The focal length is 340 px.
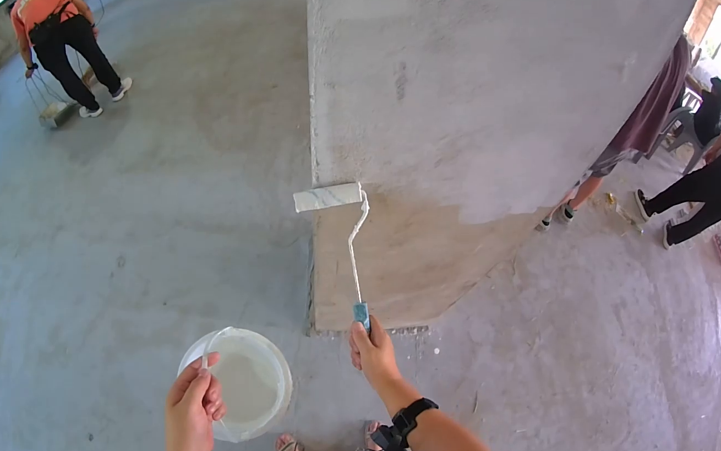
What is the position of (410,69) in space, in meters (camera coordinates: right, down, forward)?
(0.060, -0.173, 0.347)

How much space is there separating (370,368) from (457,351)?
1108 mm

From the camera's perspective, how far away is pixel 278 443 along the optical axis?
3.680ft

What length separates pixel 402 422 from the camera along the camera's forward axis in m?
0.417

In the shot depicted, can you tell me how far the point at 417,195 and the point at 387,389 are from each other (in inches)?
12.29

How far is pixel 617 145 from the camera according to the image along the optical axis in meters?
1.185

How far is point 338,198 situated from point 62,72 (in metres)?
2.625

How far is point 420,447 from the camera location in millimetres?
380

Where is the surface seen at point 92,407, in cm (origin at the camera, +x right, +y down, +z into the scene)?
(-124.5, 85.3, 104.5)

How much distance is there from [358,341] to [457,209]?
0.302m

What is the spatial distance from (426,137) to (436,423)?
38.0 centimetres

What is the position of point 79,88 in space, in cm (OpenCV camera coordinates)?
(-209.7, -112.7, 177.3)

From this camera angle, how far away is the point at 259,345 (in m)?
0.496

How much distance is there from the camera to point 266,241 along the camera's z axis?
5.252 ft

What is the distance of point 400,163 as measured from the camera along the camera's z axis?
0.488m

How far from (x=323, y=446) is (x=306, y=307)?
607 millimetres

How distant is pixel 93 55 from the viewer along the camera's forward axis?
165.8 cm

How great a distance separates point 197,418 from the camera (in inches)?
11.57
